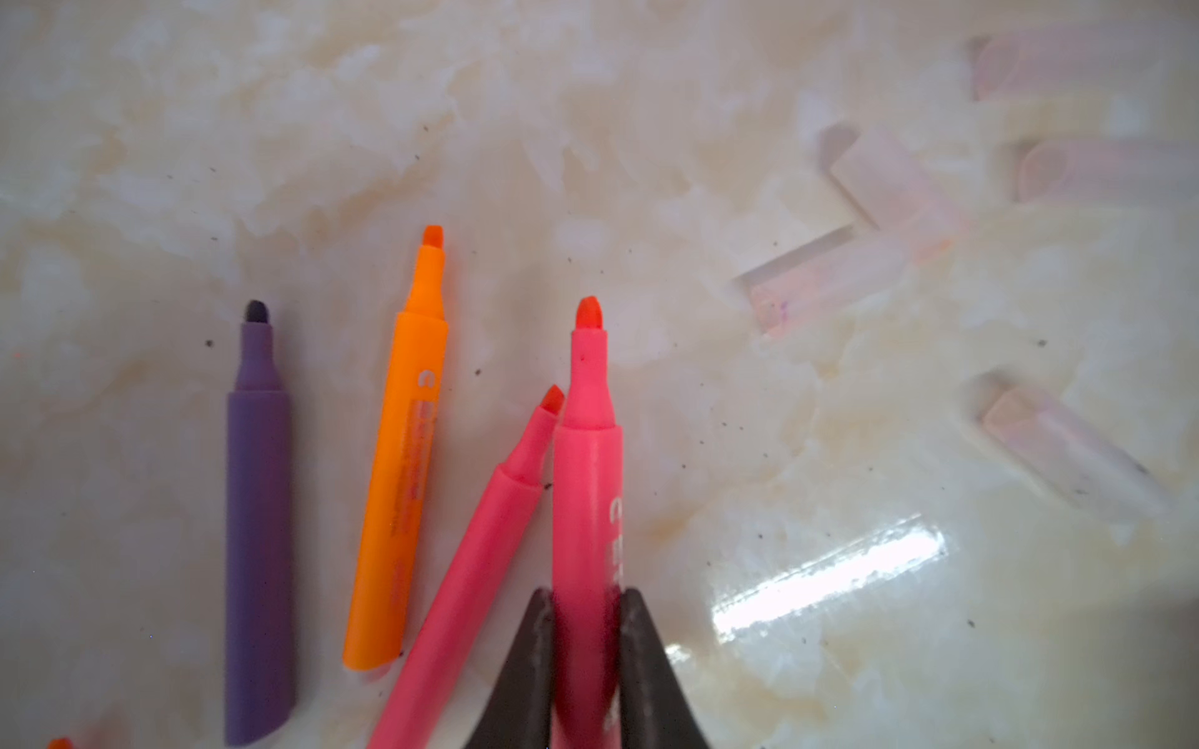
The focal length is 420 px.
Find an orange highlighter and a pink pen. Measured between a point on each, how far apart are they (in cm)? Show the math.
Orange highlighter: at (418, 344), depth ≈ 12.0 cm
Pink pen: at (514, 490), depth ≈ 11.6 cm
Offset across the image ≈ 4.7 cm
Depth offset = 12.0 - 11.6 = 0.4 cm
Total distance = sqrt(offset across the image^2 + depth offset^2) = sqrt(4.7^2 + 0.4^2) = 4.7 cm
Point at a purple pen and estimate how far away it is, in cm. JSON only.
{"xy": [260, 635], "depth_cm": 12.2}
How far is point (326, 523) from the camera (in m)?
0.132
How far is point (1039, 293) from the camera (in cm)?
11.8
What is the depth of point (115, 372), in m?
0.141
